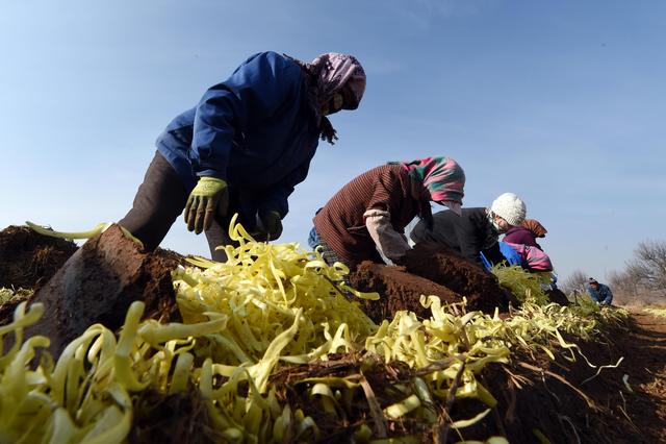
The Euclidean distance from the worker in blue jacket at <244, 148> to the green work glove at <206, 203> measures 40.1 cm.
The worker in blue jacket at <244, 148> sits 257.1 cm from the camera.
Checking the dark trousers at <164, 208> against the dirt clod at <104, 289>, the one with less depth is the dirt clod.
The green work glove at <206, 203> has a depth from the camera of 227.5 cm.
